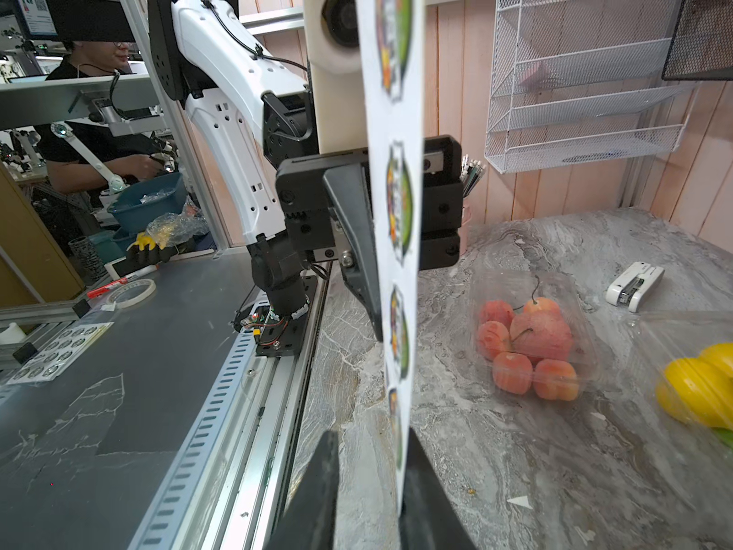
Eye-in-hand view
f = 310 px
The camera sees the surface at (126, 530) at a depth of 0.309 meters.
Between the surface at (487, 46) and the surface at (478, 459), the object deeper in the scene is the surface at (487, 46).
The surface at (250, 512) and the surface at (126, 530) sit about 0.124 meters from each other.
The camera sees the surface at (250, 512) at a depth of 0.306 meters.
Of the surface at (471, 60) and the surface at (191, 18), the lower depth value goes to the surface at (191, 18).
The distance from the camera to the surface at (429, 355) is 0.432 meters.
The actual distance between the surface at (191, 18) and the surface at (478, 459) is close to 0.523 meters.
